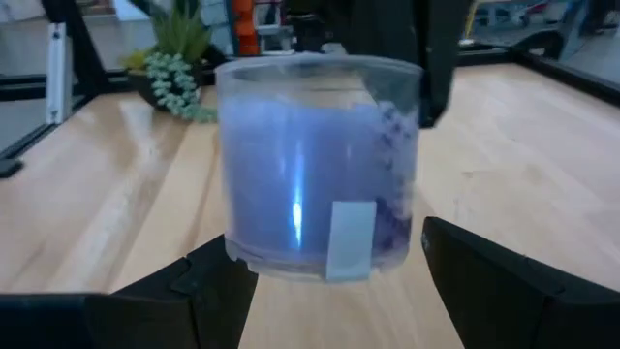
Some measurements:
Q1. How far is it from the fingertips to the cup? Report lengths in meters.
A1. 0.050 metres

